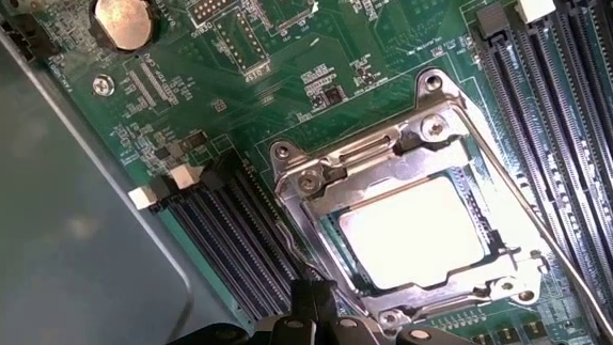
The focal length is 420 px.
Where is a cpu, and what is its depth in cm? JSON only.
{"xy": [419, 235], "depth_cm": 15.0}
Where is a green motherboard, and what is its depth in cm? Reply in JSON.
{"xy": [260, 61], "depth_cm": 14.1}
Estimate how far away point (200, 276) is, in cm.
18.7
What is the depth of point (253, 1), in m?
0.133
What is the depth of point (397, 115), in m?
0.141
